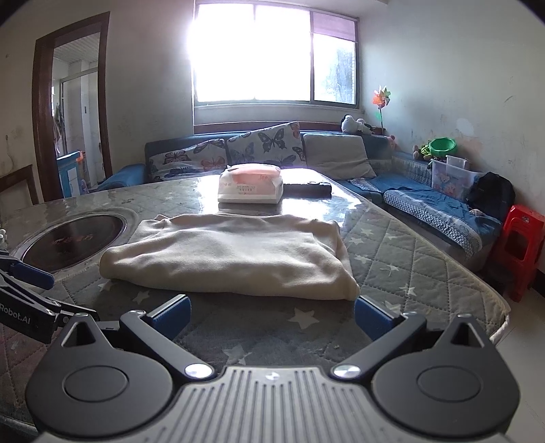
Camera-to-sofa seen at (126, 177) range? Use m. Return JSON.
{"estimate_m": 1.40}
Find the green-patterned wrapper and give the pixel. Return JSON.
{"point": null}
